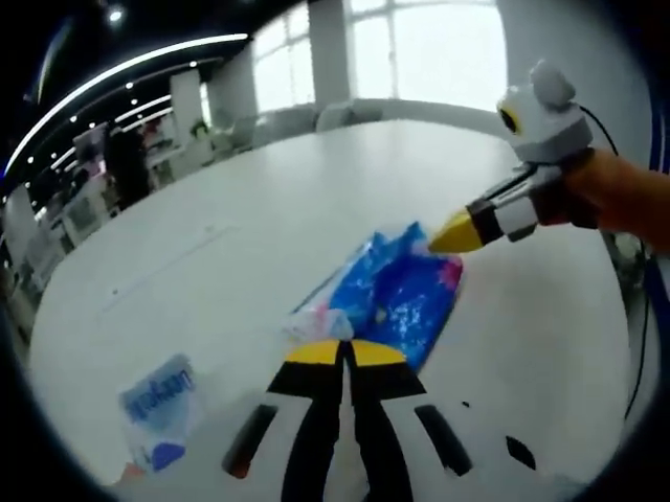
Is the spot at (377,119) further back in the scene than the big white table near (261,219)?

yes

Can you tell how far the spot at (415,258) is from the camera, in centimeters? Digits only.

19.0

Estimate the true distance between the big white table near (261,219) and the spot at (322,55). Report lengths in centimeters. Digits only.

299.7

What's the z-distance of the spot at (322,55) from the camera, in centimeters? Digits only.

208.2

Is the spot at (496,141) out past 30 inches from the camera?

yes

